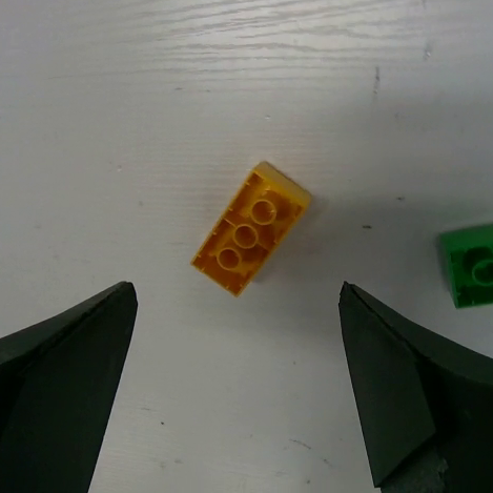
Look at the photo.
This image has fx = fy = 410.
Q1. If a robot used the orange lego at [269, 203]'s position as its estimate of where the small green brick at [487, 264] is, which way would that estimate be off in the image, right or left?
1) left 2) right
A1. 1

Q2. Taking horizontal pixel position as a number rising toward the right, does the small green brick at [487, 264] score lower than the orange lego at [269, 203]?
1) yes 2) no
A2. 2

